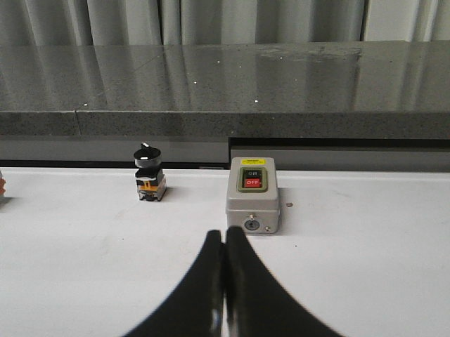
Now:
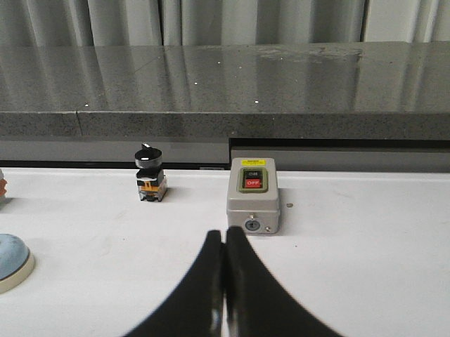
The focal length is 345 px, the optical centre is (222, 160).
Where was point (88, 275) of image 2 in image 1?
[87, 275]
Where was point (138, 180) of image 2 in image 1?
[137, 180]
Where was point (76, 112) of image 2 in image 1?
[75, 112]
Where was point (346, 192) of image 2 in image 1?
[346, 192]
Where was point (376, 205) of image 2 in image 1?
[376, 204]
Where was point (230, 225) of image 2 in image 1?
[229, 224]
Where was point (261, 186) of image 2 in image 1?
[260, 185]
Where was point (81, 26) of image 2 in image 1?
[81, 25]
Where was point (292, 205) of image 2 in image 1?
[291, 205]
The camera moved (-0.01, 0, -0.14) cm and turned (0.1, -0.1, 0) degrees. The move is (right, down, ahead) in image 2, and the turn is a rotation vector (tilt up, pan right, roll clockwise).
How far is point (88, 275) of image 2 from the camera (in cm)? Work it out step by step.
Same point in image 1: (87, 275)
Lens distortion: small
With the camera's turn undone = (87, 275) rotated by (-0.1, 0.1, 0) degrees = (88, 276)
Shift in y = 276 - 275 = 1 px, too small to triangulate
Estimated depth ≈ 34.8 cm
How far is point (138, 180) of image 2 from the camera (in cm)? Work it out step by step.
Same point in image 1: (137, 180)
Lens distortion: small
With the camera's turn undone = (137, 180) rotated by (-0.1, 0.1, 0) degrees = (138, 181)
Shift in y = 181 - 180 = 1 px, too small to triangulate
Estimated depth ≈ 44.6 cm
